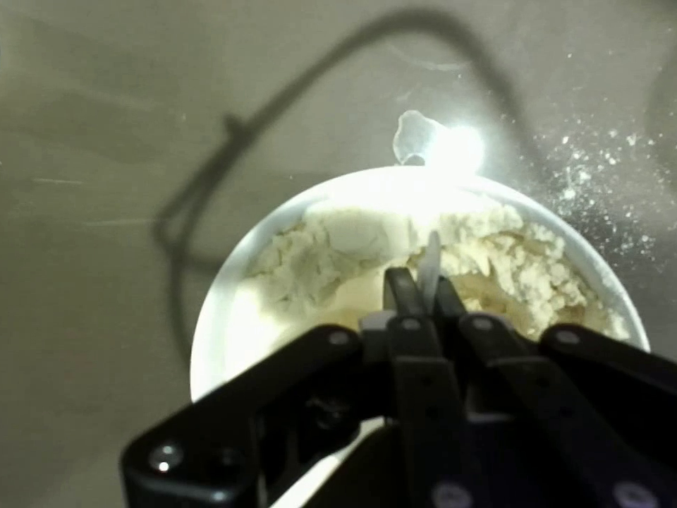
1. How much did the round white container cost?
I can't tell its price from the photo.
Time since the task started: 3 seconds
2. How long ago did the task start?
The task started 3 seconds ago.
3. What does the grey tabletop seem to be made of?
Smooth metal
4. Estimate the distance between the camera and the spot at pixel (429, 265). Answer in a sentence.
The camera depth at the spot at pixel (429, 265) is 16.5 cm.
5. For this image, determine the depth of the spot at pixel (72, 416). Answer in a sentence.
The depth of the spot at pixel (72, 416) is 28.8 cm.
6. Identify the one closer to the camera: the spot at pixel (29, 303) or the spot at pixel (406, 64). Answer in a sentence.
When the spot at pixel (29, 303) and the spot at pixel (406, 64) are compared by distance to the camera, the closer is the spot at pixel (406, 64).
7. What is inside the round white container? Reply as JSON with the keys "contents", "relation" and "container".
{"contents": "pale, crumbly powder", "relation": "in", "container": "round white container"}
